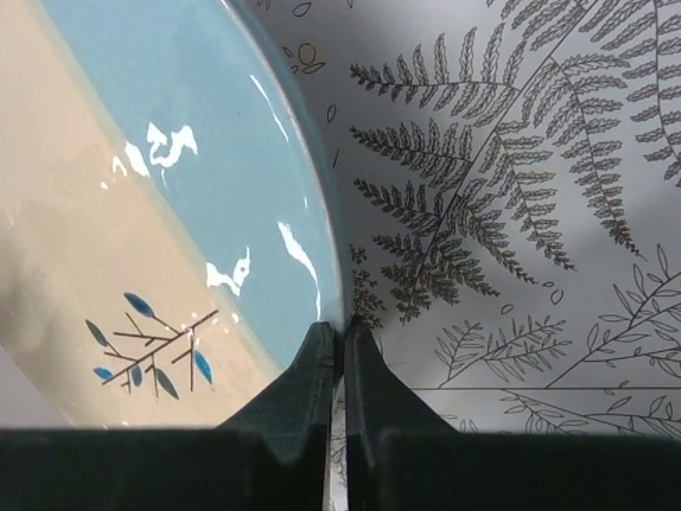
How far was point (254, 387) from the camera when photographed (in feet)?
0.60

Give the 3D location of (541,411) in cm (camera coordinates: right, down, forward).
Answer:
(6.6, 5.1, 17.7)

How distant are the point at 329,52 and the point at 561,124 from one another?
3.13 inches

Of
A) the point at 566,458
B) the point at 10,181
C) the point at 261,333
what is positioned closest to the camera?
the point at 566,458

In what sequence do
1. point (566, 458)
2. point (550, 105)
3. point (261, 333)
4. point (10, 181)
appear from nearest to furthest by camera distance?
point (566, 458) < point (550, 105) < point (261, 333) < point (10, 181)

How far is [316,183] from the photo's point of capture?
0.421ft

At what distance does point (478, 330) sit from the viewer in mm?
181

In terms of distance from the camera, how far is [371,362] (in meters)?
0.11

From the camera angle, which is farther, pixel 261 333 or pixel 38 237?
pixel 38 237

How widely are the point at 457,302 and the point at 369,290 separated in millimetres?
36

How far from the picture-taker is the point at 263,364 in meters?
0.17

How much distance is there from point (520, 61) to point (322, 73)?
0.222 ft

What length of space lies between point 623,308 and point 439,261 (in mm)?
57

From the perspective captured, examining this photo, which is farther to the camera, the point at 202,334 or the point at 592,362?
the point at 202,334

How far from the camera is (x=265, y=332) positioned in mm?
169

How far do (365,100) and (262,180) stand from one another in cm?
5.5

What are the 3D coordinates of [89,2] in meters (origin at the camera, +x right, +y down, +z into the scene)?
(-0.073, -0.073, 0.158)

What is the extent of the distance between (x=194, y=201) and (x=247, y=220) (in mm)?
22

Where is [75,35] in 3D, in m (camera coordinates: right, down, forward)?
(-0.081, -0.068, 0.168)

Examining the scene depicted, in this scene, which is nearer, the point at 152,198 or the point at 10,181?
the point at 152,198

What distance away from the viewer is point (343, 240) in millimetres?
133

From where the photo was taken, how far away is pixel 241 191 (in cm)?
15.1

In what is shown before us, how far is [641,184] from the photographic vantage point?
13.9cm
